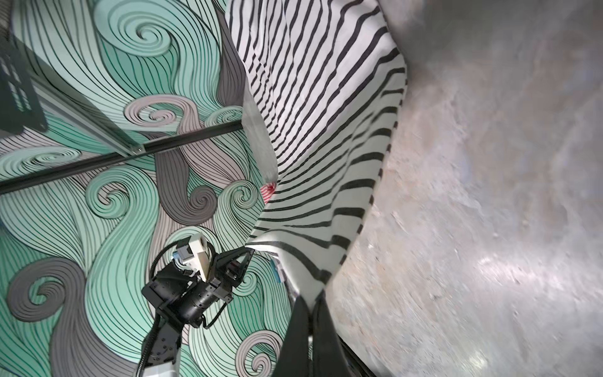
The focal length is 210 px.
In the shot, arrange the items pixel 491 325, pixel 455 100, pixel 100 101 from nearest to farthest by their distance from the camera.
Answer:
pixel 455 100
pixel 491 325
pixel 100 101

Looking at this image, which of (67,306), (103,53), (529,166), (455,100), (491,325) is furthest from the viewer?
(67,306)

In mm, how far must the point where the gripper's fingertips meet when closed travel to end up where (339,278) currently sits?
370

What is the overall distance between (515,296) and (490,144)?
0.102 m

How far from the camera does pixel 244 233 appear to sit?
0.836 metres

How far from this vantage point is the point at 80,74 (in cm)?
41.1

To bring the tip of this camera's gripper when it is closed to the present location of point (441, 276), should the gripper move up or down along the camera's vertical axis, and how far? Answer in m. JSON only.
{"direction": "down", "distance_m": 0.029}

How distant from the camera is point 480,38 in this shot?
0.117 m

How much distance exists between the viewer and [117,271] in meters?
0.683

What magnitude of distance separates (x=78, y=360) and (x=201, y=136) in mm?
735

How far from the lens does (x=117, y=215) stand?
0.703 metres

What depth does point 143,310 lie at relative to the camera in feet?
2.275

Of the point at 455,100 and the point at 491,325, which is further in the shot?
the point at 491,325

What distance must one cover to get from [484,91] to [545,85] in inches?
1.00

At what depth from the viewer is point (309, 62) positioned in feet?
0.751

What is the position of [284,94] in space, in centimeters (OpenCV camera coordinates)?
(-3.5, -12.0, 29.7)

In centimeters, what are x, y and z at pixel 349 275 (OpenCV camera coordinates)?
(7.3, 15.2, 38.3)

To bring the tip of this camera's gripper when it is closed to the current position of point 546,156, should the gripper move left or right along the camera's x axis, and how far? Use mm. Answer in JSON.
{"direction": "right", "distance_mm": 124}

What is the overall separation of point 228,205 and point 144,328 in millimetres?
450

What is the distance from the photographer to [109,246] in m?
0.684

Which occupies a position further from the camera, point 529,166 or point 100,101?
point 100,101

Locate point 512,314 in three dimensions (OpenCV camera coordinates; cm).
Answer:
(14.5, 8.6, 15.0)

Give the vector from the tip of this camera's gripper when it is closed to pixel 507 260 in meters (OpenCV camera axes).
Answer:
(0.134, -0.003, 0.047)

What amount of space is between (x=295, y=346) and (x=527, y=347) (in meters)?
0.191

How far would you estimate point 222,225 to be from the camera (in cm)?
81.3

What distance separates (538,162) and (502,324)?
0.401ft

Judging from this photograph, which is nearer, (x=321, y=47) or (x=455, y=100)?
(x=455, y=100)
